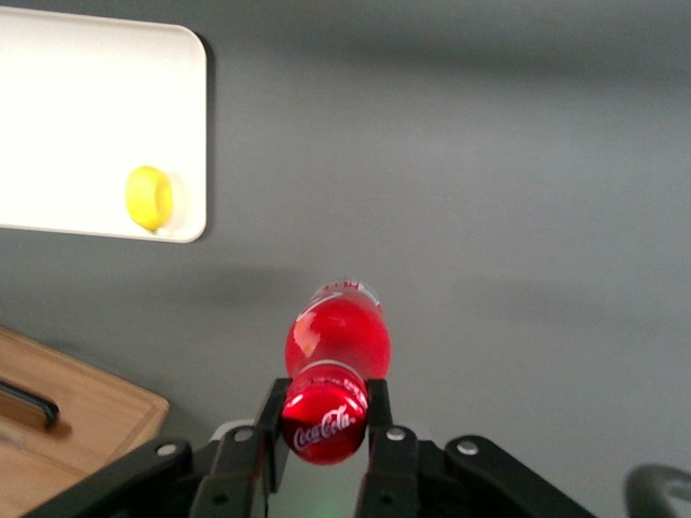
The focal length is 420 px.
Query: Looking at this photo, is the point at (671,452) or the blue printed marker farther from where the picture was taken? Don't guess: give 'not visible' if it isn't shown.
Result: not visible
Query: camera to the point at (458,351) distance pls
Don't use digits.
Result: sixty-one centimetres
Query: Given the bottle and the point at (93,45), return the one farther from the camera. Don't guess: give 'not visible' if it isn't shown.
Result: the point at (93,45)
